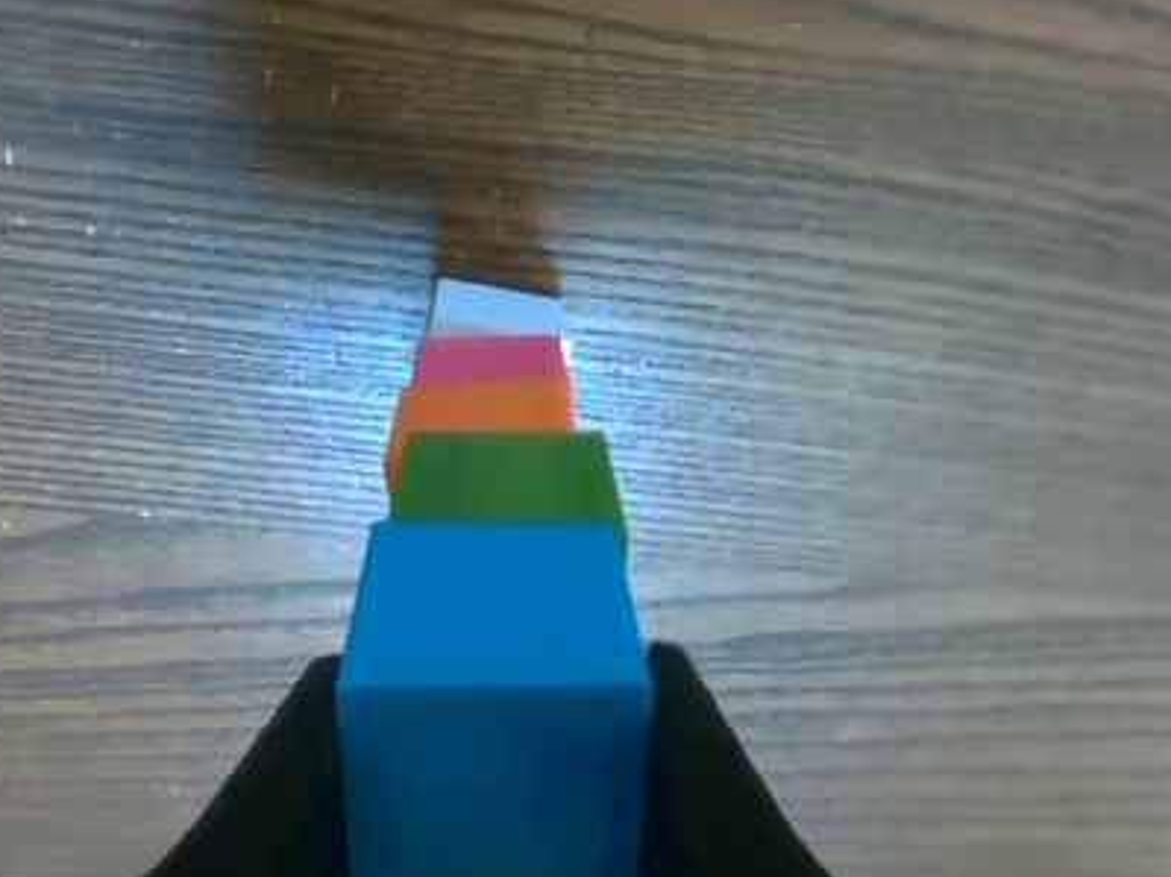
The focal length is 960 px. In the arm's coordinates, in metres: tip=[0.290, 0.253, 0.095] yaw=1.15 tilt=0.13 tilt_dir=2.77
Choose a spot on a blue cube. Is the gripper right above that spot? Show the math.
Blue cube: pixel (497, 676)
Where the gripper would land: (471, 715)
Offset right in the image ≈ 0.003 m
Offset up in the image ≈ 0.016 m
Image right, in the arm's axes = (cos(yaw), sin(yaw)) = (cos(1.15), sin(1.15)) = (0.408, 0.913)
Image up, in the arm's axes = (-sin(yaw), cos(yaw)) = (-0.913, 0.408)
Move = offset right × image right + offset up × image up = 0.003 × (0.408, 0.913) + 0.016 × (-0.913, 0.408) = (-0.013, 0.009) m
Target = tip + move = (0.290, 0.253) + (-0.013, 0.009) = (0.277, 0.262) m
Distance to move = √((-0.013)² + 0.009²) = 0.016 m
Lined up (within 0.02 m)? 0.016 < 0.02, so yes
